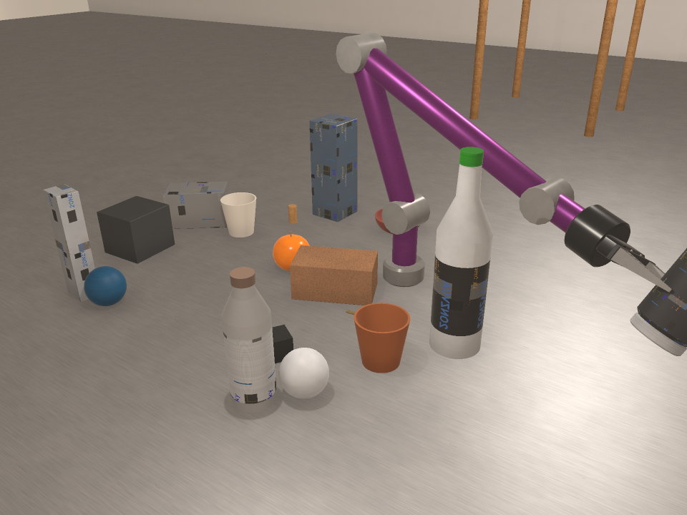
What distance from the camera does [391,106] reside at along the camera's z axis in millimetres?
2255

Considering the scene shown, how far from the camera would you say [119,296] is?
3.351ft

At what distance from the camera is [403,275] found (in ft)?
3.516

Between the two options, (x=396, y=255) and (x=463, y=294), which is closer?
(x=463, y=294)

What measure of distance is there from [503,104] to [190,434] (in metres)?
1.862

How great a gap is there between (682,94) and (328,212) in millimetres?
1766

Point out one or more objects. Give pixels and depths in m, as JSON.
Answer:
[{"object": "ball", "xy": [105, 286], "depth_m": 1.000}, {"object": "cup", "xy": [240, 214], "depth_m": 1.241}]

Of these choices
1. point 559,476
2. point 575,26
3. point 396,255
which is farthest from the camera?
point 575,26

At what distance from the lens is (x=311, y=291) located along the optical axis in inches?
40.86

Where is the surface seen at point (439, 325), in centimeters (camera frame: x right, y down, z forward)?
(13.7, 9.8, 89.0)

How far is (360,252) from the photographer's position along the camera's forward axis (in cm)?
106.0

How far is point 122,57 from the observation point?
3245 millimetres

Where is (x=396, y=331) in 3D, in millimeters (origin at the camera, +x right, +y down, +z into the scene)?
(71, 99, 831)

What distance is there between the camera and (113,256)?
120.2cm

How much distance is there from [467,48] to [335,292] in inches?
107.90

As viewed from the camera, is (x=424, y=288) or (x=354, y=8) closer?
(x=424, y=288)

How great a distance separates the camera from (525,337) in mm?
947

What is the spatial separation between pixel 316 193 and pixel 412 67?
5.883 ft
